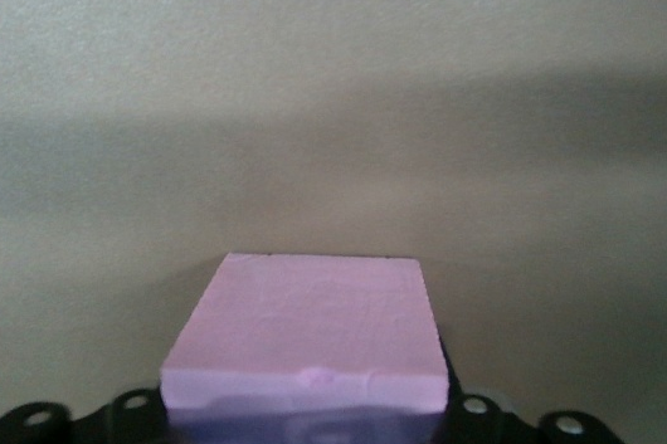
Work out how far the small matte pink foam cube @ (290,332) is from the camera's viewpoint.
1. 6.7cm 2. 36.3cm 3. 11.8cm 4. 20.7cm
3
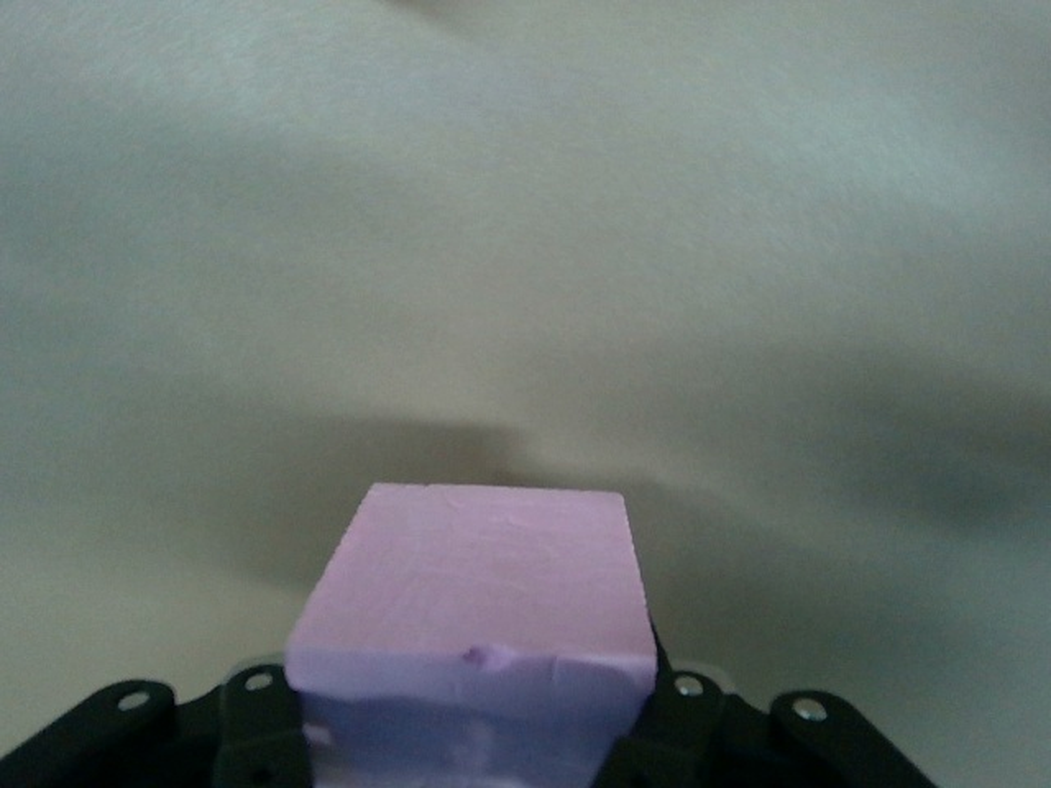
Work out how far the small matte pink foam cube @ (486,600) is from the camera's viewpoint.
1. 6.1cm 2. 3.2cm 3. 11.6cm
3
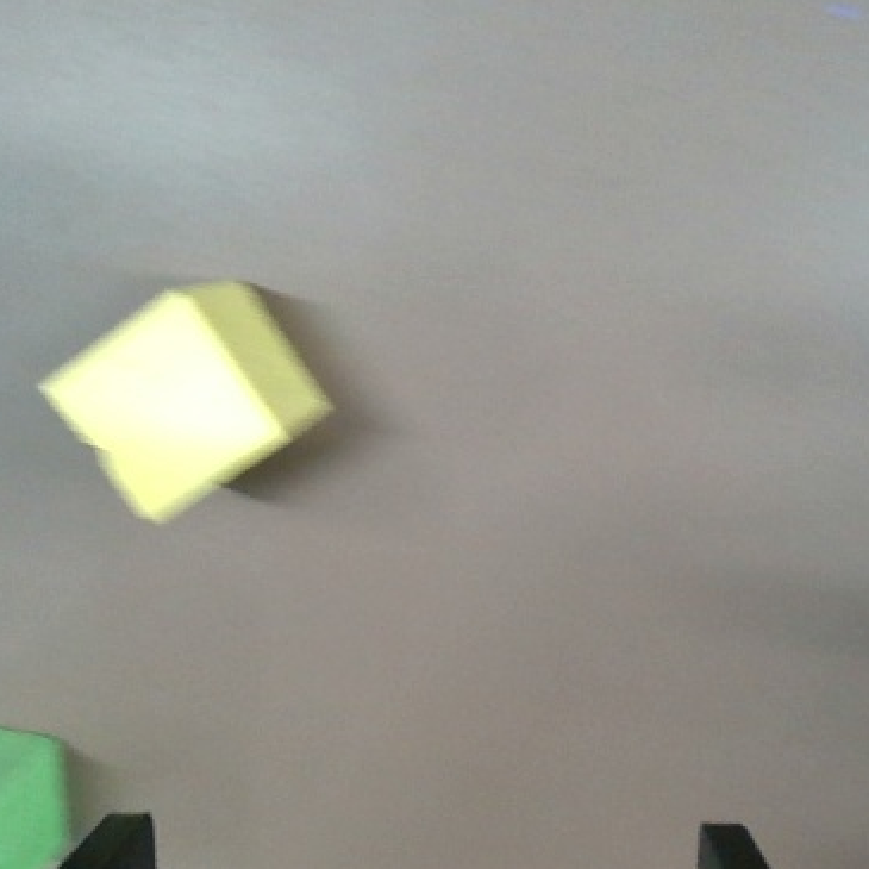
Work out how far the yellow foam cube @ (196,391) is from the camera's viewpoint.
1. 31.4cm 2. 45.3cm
1
